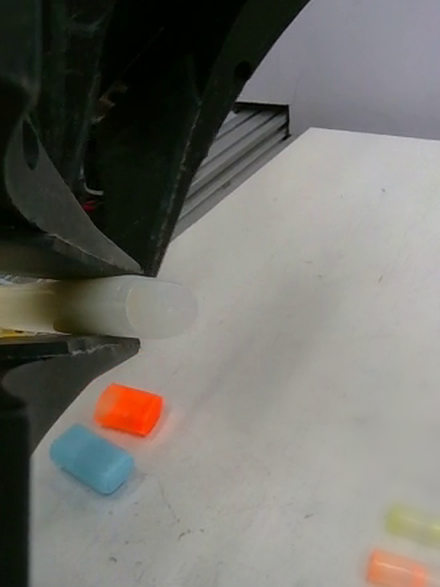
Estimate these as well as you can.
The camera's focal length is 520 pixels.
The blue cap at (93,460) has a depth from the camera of 0.242m.
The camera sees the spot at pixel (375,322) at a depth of 0.352m.
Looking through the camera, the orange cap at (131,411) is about 0.276m away.
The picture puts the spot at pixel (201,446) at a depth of 0.270m.
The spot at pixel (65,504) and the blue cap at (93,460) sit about 0.027m from each other.
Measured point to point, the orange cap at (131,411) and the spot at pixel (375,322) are 0.174m apart.
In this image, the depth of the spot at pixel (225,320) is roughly 0.360m.
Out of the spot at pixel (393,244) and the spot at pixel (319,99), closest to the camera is the spot at pixel (393,244).
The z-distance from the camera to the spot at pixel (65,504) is 0.242m.
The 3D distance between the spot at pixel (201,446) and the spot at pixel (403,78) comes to 0.550m.
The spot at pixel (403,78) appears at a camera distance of 0.647m.
